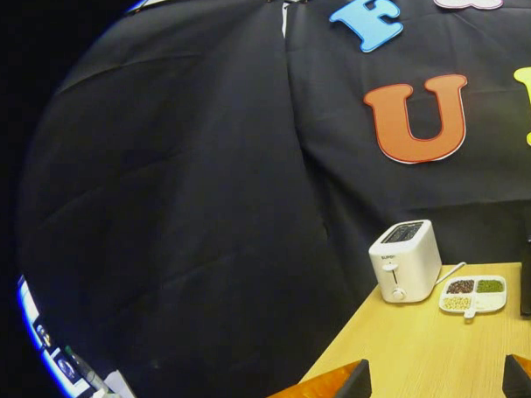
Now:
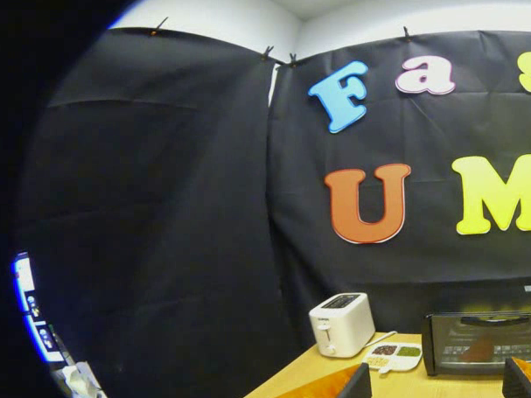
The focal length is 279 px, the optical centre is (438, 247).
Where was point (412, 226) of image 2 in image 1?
[475, 139]
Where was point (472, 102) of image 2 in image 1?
[525, 17]
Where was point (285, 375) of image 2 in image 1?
[347, 334]
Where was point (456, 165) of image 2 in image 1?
[518, 75]
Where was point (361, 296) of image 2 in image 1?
[425, 224]
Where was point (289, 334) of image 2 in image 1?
[340, 282]
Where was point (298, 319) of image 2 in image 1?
[348, 261]
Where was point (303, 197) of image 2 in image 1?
[341, 120]
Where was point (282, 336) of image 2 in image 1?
[333, 285]
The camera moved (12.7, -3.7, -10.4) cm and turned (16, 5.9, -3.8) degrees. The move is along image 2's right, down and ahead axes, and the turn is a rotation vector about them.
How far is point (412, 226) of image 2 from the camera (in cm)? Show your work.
Match in image 1: (475, 139)
Lens distortion: too large to triangulate
Depth ~ 90.1 cm
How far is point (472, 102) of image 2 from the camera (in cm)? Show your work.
Match in image 1: (525, 17)
Lens distortion: too large to triangulate
Depth ~ 86.6 cm
